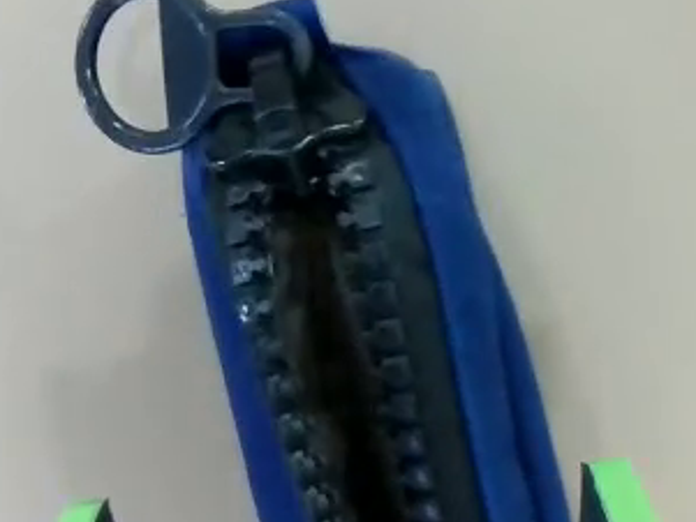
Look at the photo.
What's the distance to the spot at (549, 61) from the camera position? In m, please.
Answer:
0.250 meters.
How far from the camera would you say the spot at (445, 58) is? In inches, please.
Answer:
Maybe 9.9 inches.
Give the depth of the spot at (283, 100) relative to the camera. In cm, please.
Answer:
It's about 16.8 centimeters away.
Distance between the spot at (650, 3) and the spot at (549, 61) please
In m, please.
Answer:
Around 0.040 meters, point to point.
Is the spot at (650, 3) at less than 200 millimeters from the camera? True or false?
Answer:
False.
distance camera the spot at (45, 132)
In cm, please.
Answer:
About 25.3 centimeters.
